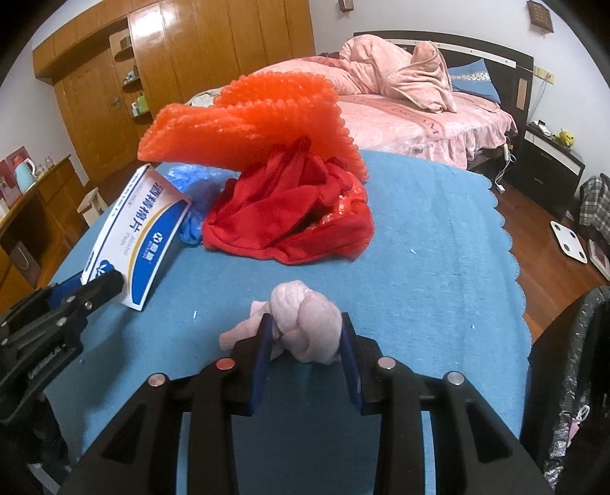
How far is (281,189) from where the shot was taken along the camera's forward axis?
0.164 meters

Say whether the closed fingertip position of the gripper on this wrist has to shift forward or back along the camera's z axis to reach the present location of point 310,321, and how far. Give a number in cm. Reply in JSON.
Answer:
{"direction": "back", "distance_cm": 2.9}

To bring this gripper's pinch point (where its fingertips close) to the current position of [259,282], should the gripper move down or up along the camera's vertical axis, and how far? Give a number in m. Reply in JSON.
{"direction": "up", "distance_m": 0.021}

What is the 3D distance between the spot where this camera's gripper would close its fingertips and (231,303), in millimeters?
59

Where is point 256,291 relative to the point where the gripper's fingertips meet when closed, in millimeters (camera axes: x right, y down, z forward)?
(-35, -15, 32)

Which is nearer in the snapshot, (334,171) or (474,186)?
(334,171)

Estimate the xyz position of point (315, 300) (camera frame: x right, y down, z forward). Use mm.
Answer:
(5, 18, 107)

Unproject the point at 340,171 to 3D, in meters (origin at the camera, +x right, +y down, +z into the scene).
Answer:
(0.026, -0.065, 0.164)

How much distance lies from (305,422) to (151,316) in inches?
5.44

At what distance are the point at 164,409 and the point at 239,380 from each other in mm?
28

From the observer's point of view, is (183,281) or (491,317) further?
(183,281)

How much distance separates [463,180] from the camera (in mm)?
235

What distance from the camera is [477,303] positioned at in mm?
131

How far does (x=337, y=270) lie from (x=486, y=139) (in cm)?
125.7

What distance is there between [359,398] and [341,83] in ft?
3.689

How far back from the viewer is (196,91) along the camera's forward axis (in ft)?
6.694

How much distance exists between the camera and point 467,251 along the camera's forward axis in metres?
0.163

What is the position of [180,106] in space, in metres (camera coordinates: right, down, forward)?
(-0.065, -0.080, 0.090)

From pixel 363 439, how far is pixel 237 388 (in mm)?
76

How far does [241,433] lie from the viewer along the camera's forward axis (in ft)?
0.319

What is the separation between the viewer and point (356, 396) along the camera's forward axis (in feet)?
0.212

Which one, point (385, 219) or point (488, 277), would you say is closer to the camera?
point (488, 277)

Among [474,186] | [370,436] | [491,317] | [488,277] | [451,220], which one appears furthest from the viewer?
[474,186]

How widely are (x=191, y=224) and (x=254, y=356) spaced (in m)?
0.147

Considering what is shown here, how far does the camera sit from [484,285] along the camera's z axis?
14.0cm

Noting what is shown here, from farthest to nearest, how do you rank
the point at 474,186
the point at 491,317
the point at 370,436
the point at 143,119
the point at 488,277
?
the point at 143,119, the point at 474,186, the point at 488,277, the point at 491,317, the point at 370,436

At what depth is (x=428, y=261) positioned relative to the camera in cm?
16.1
